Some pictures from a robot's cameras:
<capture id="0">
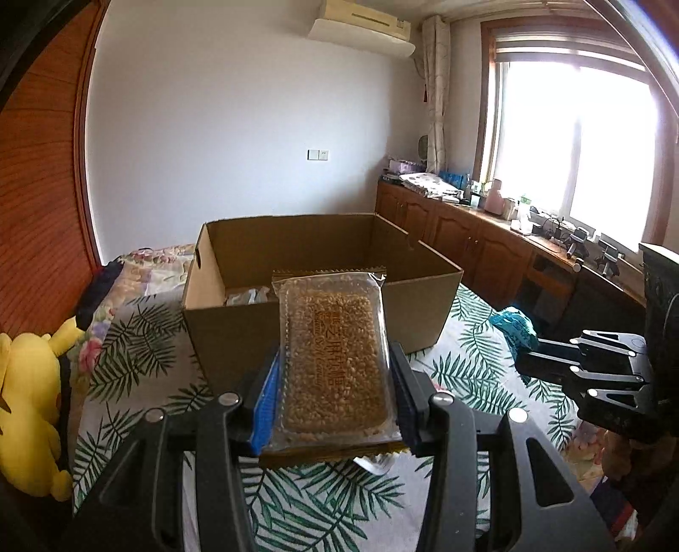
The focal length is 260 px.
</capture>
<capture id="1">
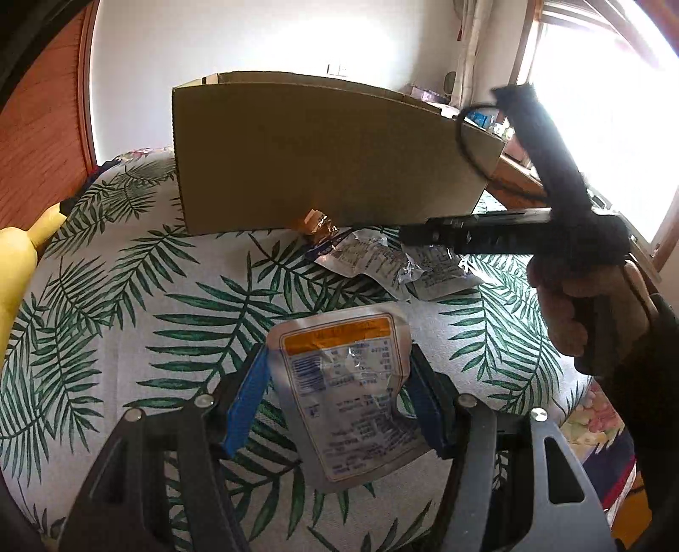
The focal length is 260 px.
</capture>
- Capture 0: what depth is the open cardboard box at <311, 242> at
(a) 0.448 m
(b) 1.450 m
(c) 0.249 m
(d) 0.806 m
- a
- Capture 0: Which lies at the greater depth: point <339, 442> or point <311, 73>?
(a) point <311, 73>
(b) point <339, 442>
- a
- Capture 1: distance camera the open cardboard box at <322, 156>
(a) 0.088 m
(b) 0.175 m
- b
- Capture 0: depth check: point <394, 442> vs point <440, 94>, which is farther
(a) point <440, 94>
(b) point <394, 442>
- a
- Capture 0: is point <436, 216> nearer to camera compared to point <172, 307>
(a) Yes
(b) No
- b
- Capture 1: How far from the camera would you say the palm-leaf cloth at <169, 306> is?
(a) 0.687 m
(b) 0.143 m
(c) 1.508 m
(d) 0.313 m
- b
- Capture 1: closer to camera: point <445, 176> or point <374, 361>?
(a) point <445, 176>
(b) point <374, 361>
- b
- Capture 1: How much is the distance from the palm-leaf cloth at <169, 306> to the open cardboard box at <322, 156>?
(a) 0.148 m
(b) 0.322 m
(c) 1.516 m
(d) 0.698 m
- a
